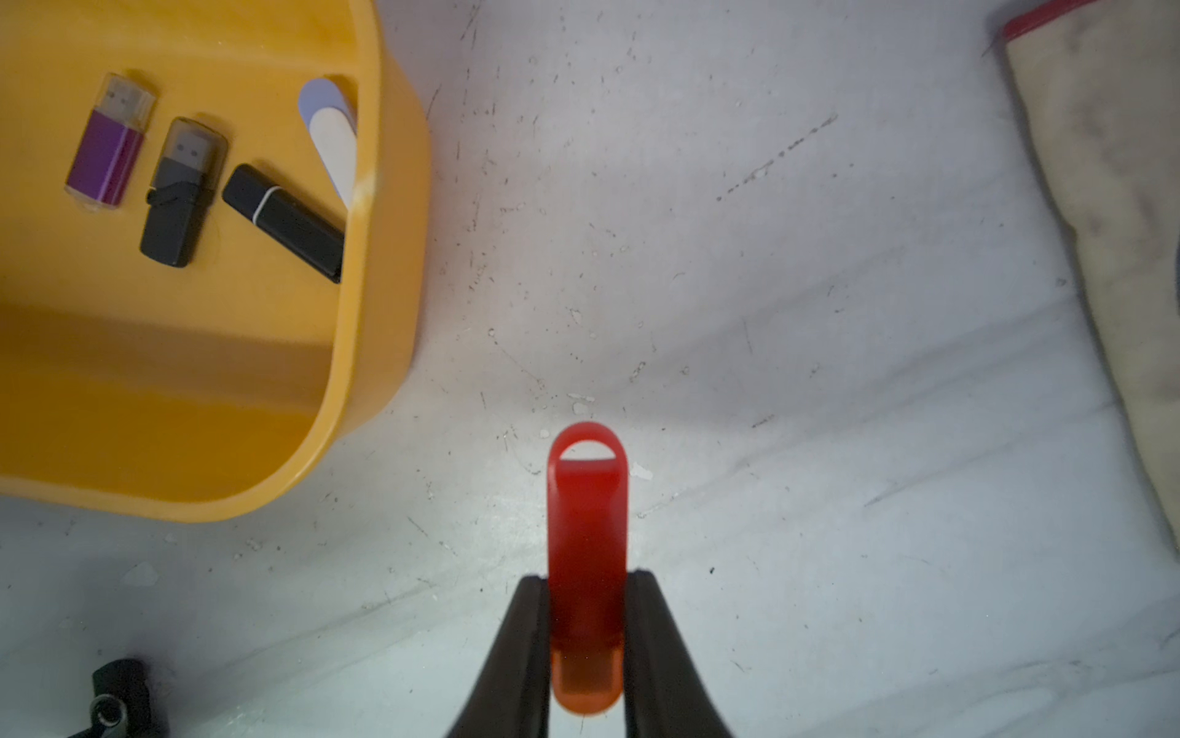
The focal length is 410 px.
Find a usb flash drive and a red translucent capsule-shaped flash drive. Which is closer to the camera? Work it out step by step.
Usb flash drive: pixel (186, 170), depth ≈ 16.5 cm
Red translucent capsule-shaped flash drive: pixel (584, 641), depth ≈ 8.3 cm
Depths: 8.3 < 16.5
Answer: red translucent capsule-shaped flash drive
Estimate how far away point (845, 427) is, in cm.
17.1
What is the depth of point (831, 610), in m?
0.177
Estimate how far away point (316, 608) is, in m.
0.188
